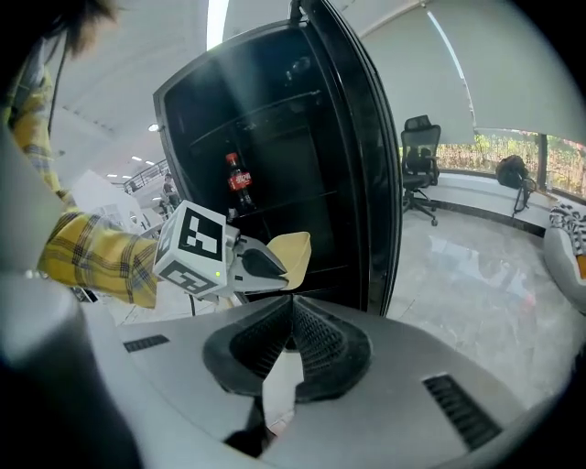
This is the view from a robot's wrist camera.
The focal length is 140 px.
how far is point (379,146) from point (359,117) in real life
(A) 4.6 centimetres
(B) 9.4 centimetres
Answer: (A)
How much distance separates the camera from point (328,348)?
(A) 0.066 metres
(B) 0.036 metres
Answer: (A)
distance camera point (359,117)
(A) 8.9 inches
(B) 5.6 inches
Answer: (B)
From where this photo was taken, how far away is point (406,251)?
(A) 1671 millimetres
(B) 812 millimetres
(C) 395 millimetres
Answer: (B)
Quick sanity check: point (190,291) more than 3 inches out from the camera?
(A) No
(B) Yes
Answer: (B)
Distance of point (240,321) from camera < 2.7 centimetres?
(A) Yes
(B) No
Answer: (B)
